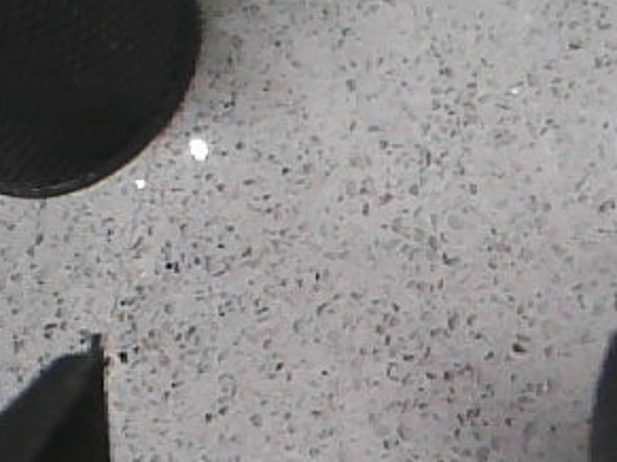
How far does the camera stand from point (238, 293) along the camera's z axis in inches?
10.09

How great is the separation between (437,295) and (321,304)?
2.8 centimetres

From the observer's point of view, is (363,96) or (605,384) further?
(363,96)

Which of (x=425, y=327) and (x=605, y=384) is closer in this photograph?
(x=605, y=384)

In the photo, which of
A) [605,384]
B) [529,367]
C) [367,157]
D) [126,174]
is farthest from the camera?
[126,174]

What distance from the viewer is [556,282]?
0.231 metres

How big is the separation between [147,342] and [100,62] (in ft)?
0.227

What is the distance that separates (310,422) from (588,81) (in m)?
0.103

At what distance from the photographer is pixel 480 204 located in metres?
0.243

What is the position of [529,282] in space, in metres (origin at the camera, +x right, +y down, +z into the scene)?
(0.050, 0.012, 0.233)

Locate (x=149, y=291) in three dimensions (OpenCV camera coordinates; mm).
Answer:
(-40, 15, 264)

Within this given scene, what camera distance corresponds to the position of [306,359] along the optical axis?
0.806 ft

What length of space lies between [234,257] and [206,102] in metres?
0.045

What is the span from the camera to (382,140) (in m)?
0.256

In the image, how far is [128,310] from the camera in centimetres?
26.4

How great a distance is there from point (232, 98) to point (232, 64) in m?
0.010

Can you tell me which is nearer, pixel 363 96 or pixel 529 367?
pixel 529 367

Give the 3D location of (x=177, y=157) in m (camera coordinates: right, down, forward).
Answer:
(-0.035, -0.019, 0.274)

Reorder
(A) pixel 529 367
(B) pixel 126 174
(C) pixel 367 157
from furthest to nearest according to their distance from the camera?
(B) pixel 126 174
(C) pixel 367 157
(A) pixel 529 367

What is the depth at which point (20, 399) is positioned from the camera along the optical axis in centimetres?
10.1

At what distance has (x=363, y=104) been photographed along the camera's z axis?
0.261 m

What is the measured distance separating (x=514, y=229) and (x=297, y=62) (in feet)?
0.244

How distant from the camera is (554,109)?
0.243 meters
